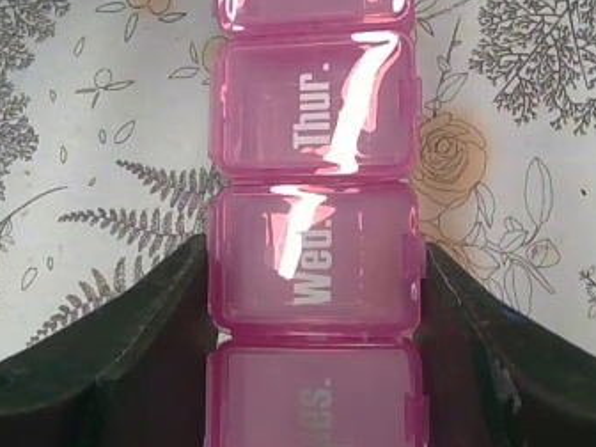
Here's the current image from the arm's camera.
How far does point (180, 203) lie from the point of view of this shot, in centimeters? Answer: About 23 cm.
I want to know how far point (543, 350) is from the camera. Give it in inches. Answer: Close to 3 in.
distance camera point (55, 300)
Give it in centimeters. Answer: Around 24 cm.
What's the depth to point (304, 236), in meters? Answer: The camera is 0.13 m from point (304, 236).
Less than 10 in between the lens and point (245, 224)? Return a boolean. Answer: true
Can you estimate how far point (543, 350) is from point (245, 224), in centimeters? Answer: That's roughly 6 cm.
